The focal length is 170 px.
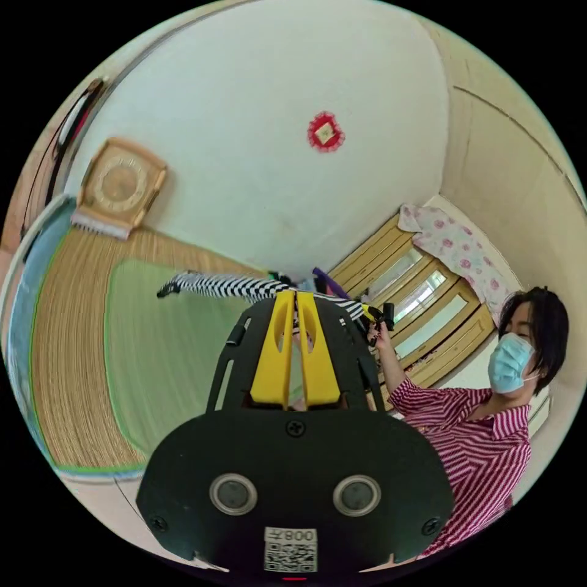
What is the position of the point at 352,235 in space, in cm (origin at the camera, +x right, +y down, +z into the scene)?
(59.2, -69.0, 172.3)

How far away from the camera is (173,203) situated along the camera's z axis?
635 mm

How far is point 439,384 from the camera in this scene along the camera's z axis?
125.9 centimetres

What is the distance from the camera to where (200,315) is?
64.1 centimetres

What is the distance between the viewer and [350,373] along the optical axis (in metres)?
0.069

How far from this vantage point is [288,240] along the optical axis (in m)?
1.348

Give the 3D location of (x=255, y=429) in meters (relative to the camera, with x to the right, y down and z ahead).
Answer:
(-0.014, 0.043, 0.046)

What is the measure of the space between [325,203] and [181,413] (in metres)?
1.459

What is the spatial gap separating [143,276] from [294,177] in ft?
3.169

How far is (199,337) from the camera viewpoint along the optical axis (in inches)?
22.62

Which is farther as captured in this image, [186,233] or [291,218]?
[291,218]

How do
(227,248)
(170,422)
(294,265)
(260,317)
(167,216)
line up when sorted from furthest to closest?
(294,265) → (227,248) → (167,216) → (170,422) → (260,317)

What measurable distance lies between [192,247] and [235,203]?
35.7cm

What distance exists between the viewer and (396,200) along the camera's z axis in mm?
1552

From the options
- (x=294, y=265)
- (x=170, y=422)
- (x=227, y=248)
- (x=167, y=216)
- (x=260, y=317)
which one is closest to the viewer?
(x=260, y=317)

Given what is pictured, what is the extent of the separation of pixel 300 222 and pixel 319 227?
0.711 feet

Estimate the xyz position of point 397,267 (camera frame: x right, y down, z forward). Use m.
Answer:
(1.129, -0.359, 1.741)

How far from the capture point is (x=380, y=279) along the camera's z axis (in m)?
1.843

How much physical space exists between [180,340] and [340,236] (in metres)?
1.625

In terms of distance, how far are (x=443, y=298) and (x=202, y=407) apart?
2.087 m

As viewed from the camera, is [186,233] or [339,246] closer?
[186,233]

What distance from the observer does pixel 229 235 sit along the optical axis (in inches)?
39.74

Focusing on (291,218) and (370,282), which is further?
(370,282)
